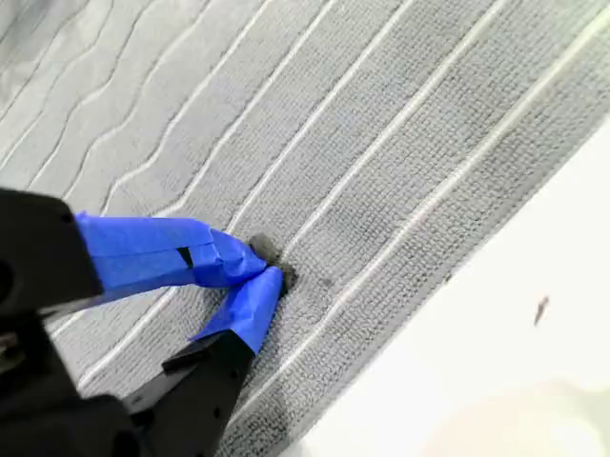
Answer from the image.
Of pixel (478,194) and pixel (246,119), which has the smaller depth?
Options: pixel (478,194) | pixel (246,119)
pixel (478,194)
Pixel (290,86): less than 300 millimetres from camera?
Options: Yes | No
Yes
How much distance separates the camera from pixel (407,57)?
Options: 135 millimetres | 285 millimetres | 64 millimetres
135 millimetres
